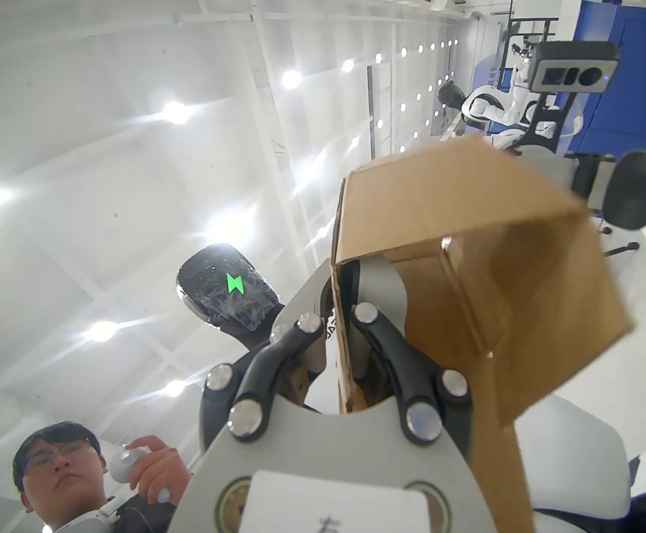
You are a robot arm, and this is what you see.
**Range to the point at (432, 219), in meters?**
0.10 metres

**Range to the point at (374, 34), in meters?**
4.67 metres

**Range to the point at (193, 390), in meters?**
3.49 metres

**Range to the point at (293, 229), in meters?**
4.34 metres

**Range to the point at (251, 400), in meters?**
0.06 metres

